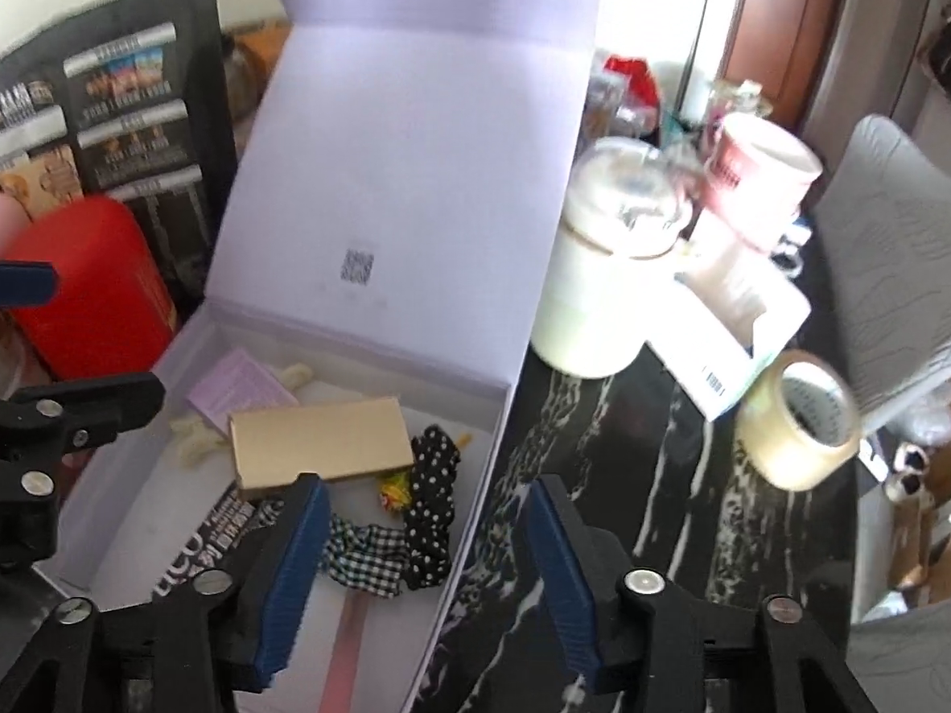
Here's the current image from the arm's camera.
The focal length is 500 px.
Which way do you tap the white jar @ column 628, row 210, right or left in this view, to open the gap between it and the black polka-dot scrunchie @ column 427, row 522? right
Is the horizontal gap from the white jar @ column 628, row 210 to the right edge bigger than half the image width? no
Rotating the picture 90 degrees counterclockwise, which would sit farther right, the white jar @ column 628, row 210 or the black polka-dot scrunchie @ column 427, row 522? the black polka-dot scrunchie
Turning the photo upside down by flipping it top to bottom, on which side would the white carton @ column 726, row 311 appear, left or right? right
Suppose the white carton @ column 726, row 311 gets bumped leftward in the photo. Does that move it toward the centre? yes
